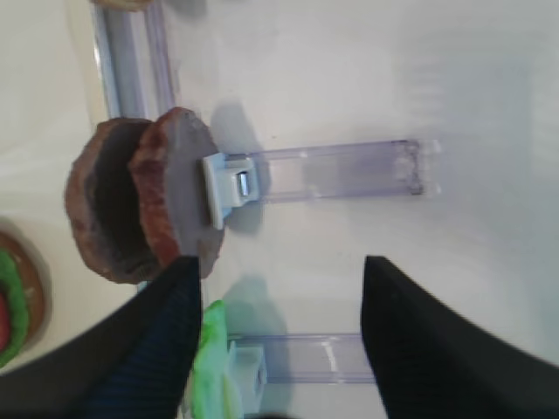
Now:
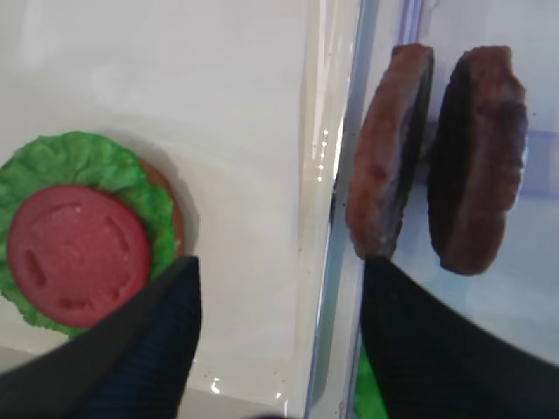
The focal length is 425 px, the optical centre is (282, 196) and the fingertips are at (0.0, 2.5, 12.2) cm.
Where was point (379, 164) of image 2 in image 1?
[77, 218]
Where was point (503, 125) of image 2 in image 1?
[143, 178]
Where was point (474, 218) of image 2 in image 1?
[154, 243]
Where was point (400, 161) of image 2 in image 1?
[94, 213]
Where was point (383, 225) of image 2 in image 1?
[100, 259]
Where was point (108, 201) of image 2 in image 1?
out of view
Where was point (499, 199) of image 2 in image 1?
[159, 228]
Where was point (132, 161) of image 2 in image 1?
out of view
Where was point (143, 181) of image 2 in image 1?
out of view
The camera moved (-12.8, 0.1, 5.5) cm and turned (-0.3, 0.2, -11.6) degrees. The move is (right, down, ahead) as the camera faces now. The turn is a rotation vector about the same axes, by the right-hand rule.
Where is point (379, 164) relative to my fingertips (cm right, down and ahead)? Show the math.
Same point in image 1: (77, 218)
Lens distortion: small
With the camera's turn undone = (77, 218) rotated by (0.3, -0.2, 11.6) degrees = (75, 174)
Parallax in x = 75 − 379 = -304 px
Pixels from centre = 75 − 282 = -207 px
Depth = (focal length × move right − pixels from centre × move ahead) ÷ parallax = (425 × (-12.8) − (-207) × 5.5) ÷ (-304) = (-5440 − (-1138.5)) ÷ (-304) = -4301.5 ÷ (-304) = 14.1 cm
Right of the camera = (x − centre x) × depth ÷ focal length = (379 − 282) × 14.1 ÷ 425 = 3.2 cm
Down from the camera = (y − centre y) × depth ÷ focal length = (164 − 196) × 14.1 ÷ 425 = -1.1 cm
Offset = (right, down, depth) − fingertips = (3.2, -1.1, 14.1) − (0.0, 2.5, 12.2) = (3.2, -3.6, 1.9) cm
Would closing now pinch that exact spot? no
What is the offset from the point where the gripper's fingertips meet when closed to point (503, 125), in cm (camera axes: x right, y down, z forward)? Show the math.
Same point in image 1: (143, 178)
Lens distortion: small
With the camera's turn undone = (143, 178) rotated by (0.3, -0.2, 11.6) degrees = (148, 148)
Parallax in x = 148 − 503 = -355 px
Pixels from centre = 148 − 282 = -134 px
Depth = (focal length × move right − pixels from centre × move ahead) ÷ parallax = (425 × (-12.8) − (-134) × 5.5) ÷ (-355) = (-5440 − (-737)) ÷ (-355) = -4703 ÷ (-355) = 13.2 cm
Right of the camera = (x − centre x) × depth ÷ focal length = (503 − 282) × 13.2 ÷ 425 = 6.9 cm
Down from the camera = (y − centre y) × depth ÷ focal length = (125 − 196) × 13.2 ÷ 425 = -2.2 cm
Offset = (right, down, depth) − fingertips = (6.9, -2.2, 13.2) − (0.0, 2.5, 12.2) = (6.9, -4.7, 1.0) cm
Would closing now pinch that exact spot? no
